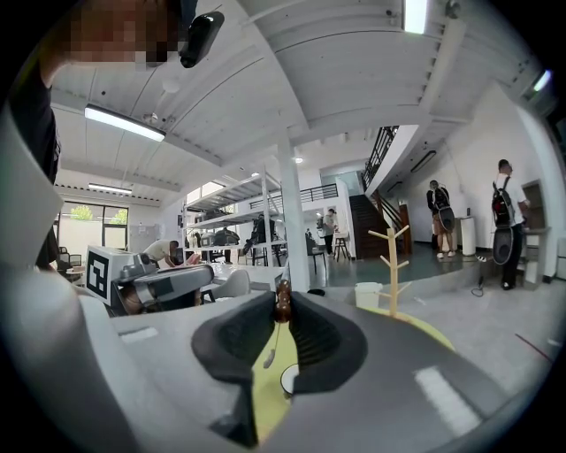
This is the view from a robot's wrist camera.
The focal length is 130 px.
* **point <184, 188> distance from viewpoint:** 352 cm
* **point <341, 290> depth value:** 180 cm
* **point <211, 167> range from camera:** 292 cm
* **depth of point <289, 120>:** 197 cm
* **depth to point <379, 274>:** 204 cm
* **lens-to-point <204, 246> distance:** 218 cm
